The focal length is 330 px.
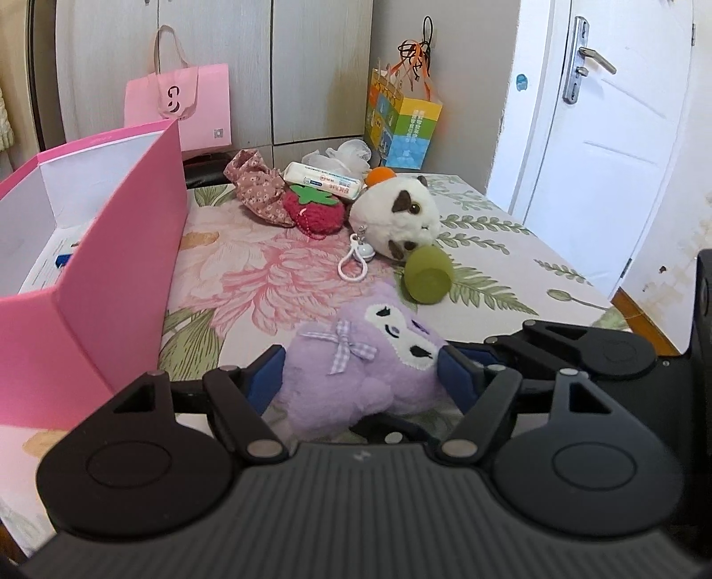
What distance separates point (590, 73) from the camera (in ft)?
1.761

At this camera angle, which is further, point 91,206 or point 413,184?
point 91,206

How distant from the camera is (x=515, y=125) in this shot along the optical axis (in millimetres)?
593

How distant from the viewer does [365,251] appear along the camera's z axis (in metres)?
0.295

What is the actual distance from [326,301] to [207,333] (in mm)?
95

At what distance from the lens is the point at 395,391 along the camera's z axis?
0.139m

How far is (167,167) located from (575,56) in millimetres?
796

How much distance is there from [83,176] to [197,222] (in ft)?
0.560

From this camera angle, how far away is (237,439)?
2.43 inches

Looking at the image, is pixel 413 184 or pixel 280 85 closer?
pixel 413 184

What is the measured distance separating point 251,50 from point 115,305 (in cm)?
100.8

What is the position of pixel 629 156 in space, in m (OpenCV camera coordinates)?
(0.846, -0.373, 0.735)

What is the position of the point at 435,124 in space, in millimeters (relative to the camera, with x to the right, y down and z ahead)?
(189, -376, 754)

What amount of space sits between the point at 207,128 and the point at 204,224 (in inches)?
24.23

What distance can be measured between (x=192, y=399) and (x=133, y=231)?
0.142 m

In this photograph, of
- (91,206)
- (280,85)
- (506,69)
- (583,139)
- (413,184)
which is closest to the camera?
(413,184)

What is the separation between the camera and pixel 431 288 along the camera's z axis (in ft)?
0.832

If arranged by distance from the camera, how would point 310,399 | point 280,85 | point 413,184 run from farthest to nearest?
point 280,85, point 413,184, point 310,399

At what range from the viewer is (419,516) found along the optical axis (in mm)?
43

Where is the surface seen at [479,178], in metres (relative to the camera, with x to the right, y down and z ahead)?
(0.266, -0.215, 0.691)

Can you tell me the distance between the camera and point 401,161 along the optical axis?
2.717ft

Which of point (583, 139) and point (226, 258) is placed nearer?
point (226, 258)

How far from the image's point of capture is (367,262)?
0.994ft
